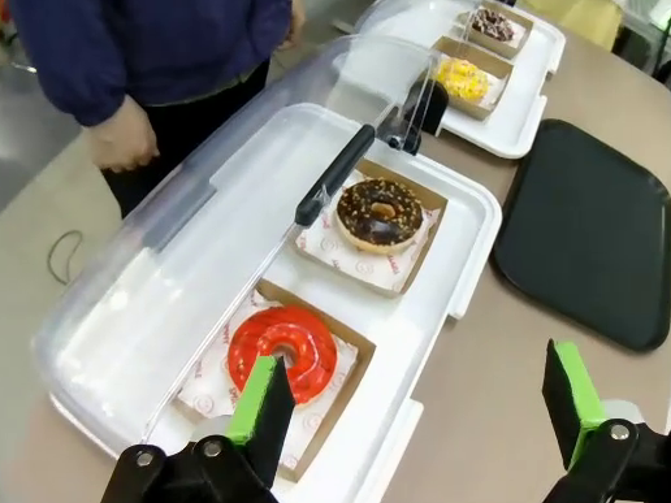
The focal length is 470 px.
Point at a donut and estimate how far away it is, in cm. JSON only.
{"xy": [290, 333], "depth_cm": 39.1}
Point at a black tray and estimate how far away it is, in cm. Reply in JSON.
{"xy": [584, 242], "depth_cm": 58.1}
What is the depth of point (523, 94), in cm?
73.3
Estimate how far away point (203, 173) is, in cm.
47.5
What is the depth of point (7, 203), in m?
1.30
